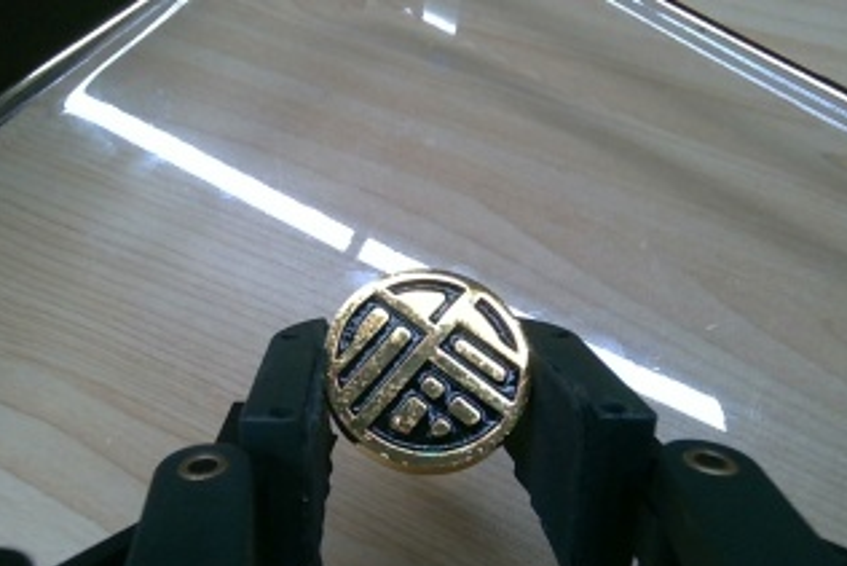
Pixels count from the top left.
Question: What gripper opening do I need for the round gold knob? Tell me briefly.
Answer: 30 mm or so.

